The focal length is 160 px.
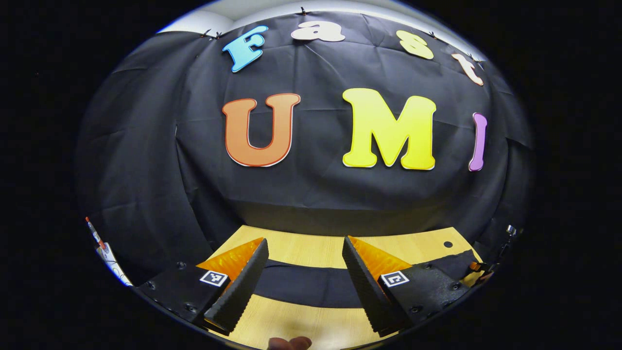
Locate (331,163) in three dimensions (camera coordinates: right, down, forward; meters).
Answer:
(0.065, -0.052, 0.489)

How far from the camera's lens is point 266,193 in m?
0.54

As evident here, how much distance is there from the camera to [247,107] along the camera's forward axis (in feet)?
1.57

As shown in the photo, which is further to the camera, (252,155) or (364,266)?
(252,155)

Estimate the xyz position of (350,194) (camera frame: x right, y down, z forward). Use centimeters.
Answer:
(13.2, 6.1, 50.2)

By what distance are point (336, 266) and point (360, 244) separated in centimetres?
42.2

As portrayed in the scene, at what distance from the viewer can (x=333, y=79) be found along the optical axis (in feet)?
1.36

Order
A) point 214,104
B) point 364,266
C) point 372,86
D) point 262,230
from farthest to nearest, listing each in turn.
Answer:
1. point 262,230
2. point 214,104
3. point 372,86
4. point 364,266

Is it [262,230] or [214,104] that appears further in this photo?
[262,230]

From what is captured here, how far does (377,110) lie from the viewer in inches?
16.45

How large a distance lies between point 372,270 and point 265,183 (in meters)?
0.50

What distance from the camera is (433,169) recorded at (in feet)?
1.39

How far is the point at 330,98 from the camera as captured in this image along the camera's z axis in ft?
1.43

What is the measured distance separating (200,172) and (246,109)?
35.5 centimetres

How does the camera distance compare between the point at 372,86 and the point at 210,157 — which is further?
the point at 210,157

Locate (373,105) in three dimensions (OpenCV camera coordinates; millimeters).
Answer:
(200, -260, 416)

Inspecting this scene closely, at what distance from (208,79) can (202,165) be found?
44.0cm

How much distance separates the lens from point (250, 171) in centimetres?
52.8

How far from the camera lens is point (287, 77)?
0.44 metres

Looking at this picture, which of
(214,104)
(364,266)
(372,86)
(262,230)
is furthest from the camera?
(262,230)

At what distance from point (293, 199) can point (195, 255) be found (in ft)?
2.12

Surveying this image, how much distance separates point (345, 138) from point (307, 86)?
0.797 feet

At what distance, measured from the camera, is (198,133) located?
49.0cm
